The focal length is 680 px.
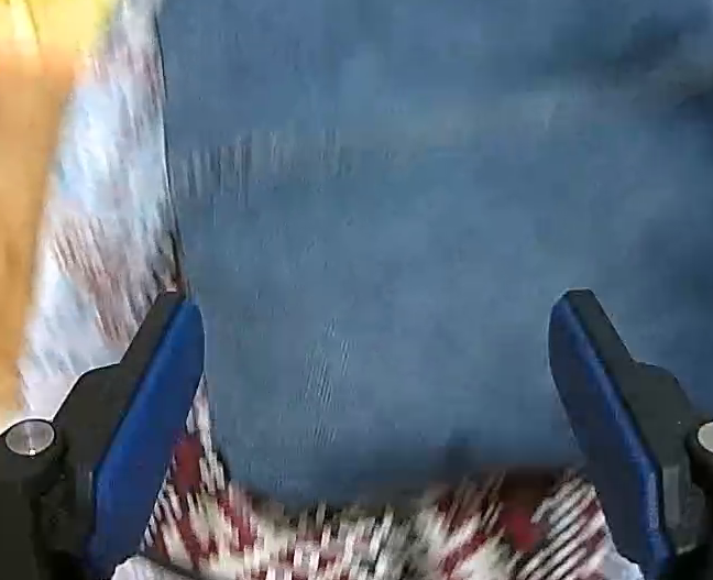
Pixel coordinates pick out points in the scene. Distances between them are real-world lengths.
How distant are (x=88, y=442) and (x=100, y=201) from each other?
17.9 cm

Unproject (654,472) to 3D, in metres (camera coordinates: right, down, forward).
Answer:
(0.035, 0.024, 0.075)

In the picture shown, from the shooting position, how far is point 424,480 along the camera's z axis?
0.666 feet

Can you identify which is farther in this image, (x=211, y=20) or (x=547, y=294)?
(x=211, y=20)

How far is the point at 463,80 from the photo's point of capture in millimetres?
229

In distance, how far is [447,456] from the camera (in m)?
0.196

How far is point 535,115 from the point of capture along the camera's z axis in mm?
223

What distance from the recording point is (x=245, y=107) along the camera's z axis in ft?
0.741

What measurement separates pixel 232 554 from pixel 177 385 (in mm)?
172

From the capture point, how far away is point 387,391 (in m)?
0.195

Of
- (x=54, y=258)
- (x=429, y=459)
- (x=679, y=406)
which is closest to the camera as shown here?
(x=679, y=406)

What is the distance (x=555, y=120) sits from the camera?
221mm

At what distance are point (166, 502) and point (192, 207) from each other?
120 millimetres

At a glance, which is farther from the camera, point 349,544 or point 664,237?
point 349,544

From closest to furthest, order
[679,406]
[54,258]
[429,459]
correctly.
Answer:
[679,406] < [429,459] < [54,258]

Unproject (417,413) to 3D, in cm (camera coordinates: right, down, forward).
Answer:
(1.7, 3.6, 19.3)

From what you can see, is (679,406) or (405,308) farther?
(405,308)

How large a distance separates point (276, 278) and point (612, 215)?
109mm

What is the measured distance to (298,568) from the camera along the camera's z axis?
0.813 feet

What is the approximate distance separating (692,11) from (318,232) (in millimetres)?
159

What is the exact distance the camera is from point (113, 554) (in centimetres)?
7.5

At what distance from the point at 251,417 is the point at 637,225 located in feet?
0.444

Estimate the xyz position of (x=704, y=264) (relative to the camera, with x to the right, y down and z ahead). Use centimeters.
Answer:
(11.2, -0.4, 19.8)
